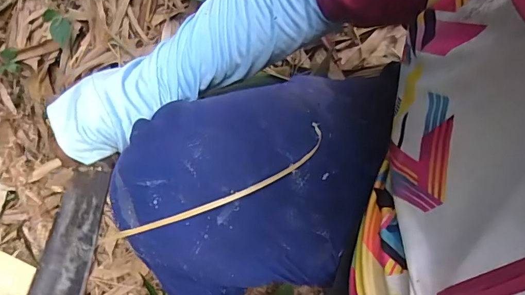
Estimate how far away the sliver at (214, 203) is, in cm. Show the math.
Opposite edges: (115, 239), (319, 123)
True size ≈ 17.4 cm
Apparent size = √((319 − 115)² + (239 − 123)²) = 235 px
Focal length ≈ 410 px
Depth = focal length × true size ÷ apparent size = 410 × 17.4 ÷ 235 = 30.4 cm
